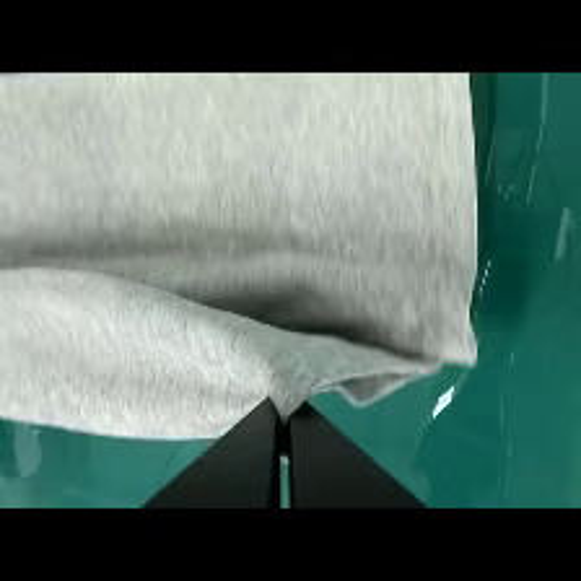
Input: Straight-line distance, the surface at (x=364, y=465) to the surface at (x=333, y=411)? (Unit: centimetres) A rough figure will do.
Output: I get 17 cm.
Input: In terms of depth, which comes first from the camera: the surface at (x=333, y=411) or the surface at (x=367, y=462)?
Output: The surface at (x=367, y=462) is nearer.
Input: Tell me if the surface at (x=364, y=465) is nearer to the camera than 6 cm.
Output: No.
Input: Next: depth of the surface at (x=356, y=434) minus depth of the surface at (x=346, y=450). (Unit: centimetres) A rough figure will do.
Output: 16 cm behind.
Input: What is the distance between the camera and the surface at (x=330, y=483)? (Unit: centimetres) A rough figure will do.
Output: 11 cm.
Input: In the actual world, the surface at (x=367, y=462) is how far from the surface at (x=356, y=434)? (Unit: centimetres) A rough figure will do.
Output: Straight line: 17 cm.
